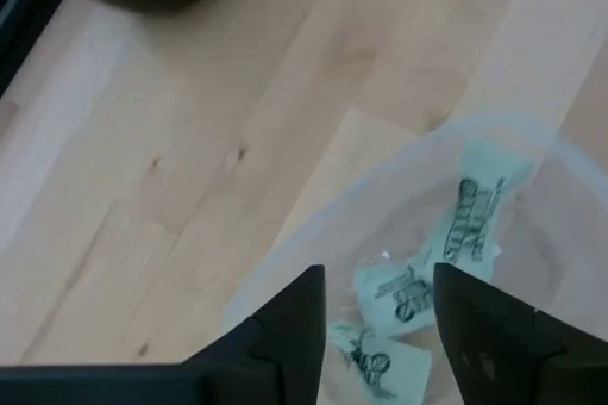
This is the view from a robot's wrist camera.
required lateral move for the pale green sachet at column 389, row 363: right
the pale green sachet at column 389, row 363 distance from viewpoint: 6.5 in
Image up/down needed from the gripper's centerline for the pale green sachet at column 389, row 363: down
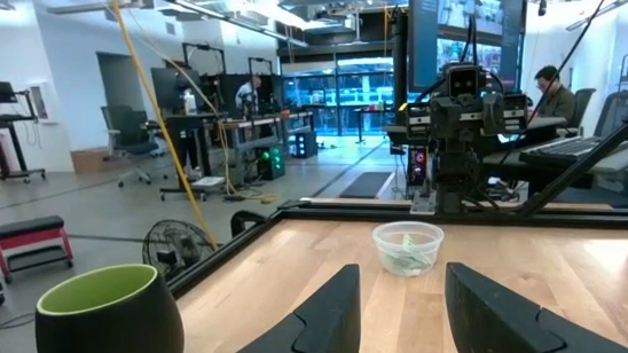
required lateral move for the dark green mug at column 107, row 314: left
the dark green mug at column 107, row 314 distance from viewpoint: 11.1 in
Image up/down needed from the gripper's centerline for the dark green mug at column 107, row 314: down
